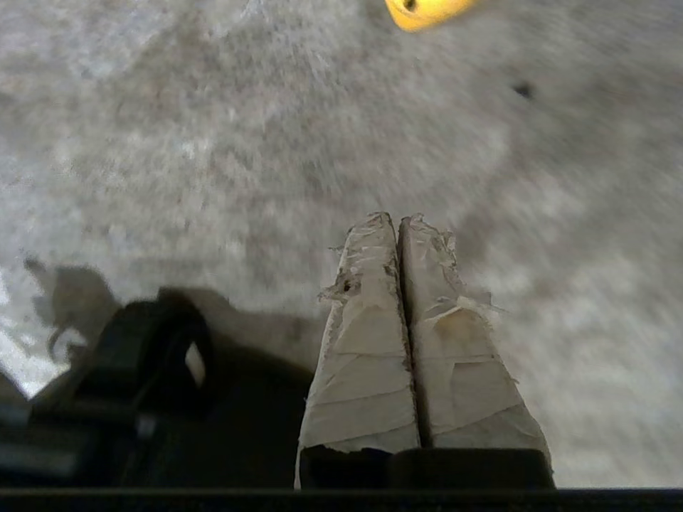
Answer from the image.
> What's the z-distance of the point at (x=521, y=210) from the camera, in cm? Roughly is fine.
About 38 centimetres.
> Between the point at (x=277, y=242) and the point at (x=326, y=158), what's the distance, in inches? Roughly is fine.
4 inches
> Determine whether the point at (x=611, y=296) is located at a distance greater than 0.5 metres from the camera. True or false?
false
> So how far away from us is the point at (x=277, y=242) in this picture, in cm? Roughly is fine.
Its depth is about 46 centimetres.
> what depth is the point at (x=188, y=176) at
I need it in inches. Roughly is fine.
The camera is 17 inches from the point at (x=188, y=176).
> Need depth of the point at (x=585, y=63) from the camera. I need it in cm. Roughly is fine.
About 31 centimetres from the camera.
